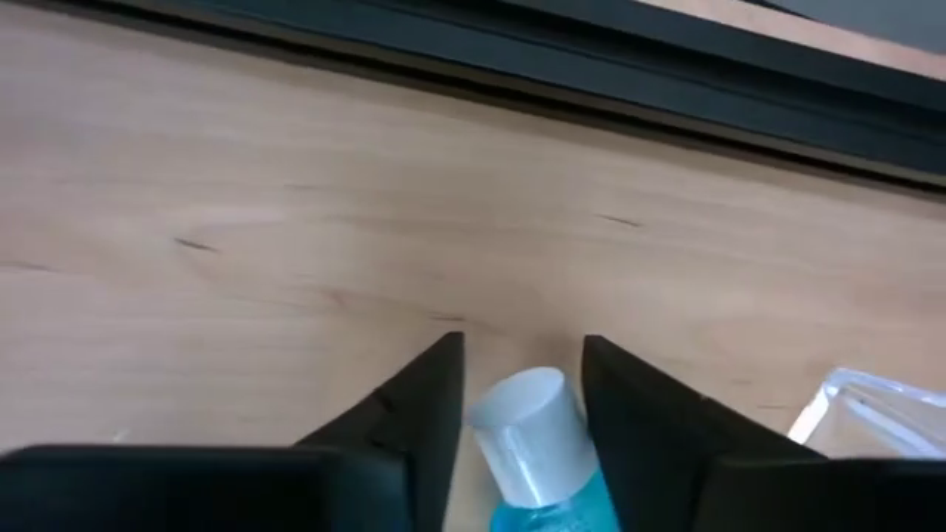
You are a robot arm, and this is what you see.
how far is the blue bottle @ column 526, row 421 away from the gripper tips 1.8cm.
